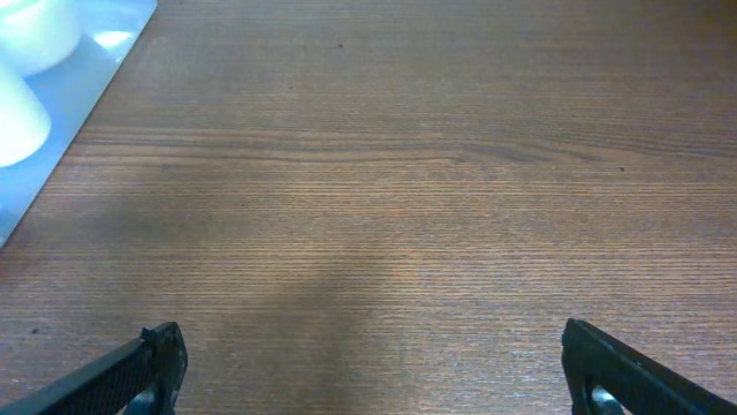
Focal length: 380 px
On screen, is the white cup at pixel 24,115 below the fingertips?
No

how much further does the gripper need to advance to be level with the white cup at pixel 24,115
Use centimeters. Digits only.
16.1

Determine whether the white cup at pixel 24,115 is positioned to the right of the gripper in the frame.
No

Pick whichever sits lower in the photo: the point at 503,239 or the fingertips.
The fingertips

